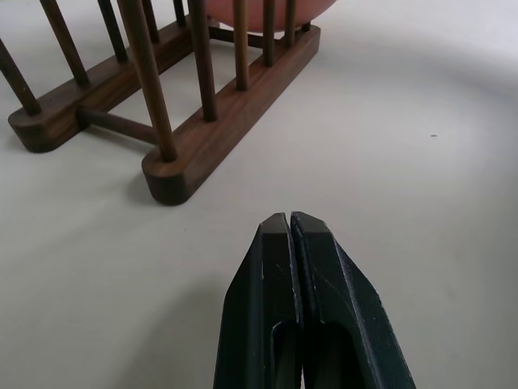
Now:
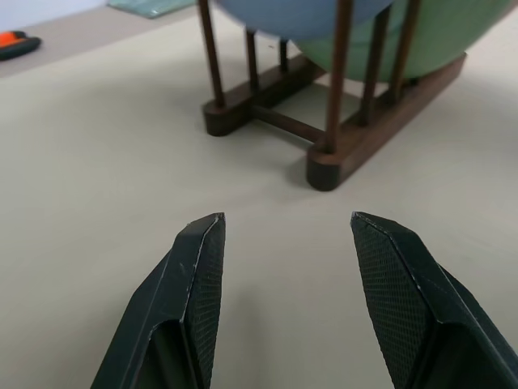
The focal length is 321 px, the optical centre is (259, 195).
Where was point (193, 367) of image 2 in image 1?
on the gripper
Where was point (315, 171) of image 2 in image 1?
[155, 185]
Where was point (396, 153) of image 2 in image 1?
[254, 145]
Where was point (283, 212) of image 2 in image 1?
[122, 244]
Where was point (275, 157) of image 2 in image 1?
[114, 171]
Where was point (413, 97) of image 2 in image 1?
[266, 80]
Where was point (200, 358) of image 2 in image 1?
on the gripper
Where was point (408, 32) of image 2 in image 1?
[240, 10]
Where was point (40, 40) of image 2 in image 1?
out of view
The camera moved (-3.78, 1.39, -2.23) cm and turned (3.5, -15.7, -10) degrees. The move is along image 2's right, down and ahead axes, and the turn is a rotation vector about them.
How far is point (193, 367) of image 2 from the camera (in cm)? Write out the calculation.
In image 1: it moves with the camera, so can't triangulate
Depth ≈ 6.3 cm
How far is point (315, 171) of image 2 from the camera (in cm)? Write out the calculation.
In image 1: (155, 185)
Lens distortion: small
Without the rotation = (155, 185) rotated by (-3.5, 15.7, 10) degrees = (247, 195)
Disparity in x = 247 - 315 = -68 px
Pixels from centre = 247 - 259 = -12 px
Depth = (focal length × move right - pixels from centre × move ahead) / disparity = (321 × (-3.78) - (-12) × (-2.23)) / (-68) = (-1213.38 - 26.76) / (-68) = -1240.14 / (-68) = 18.2 cm
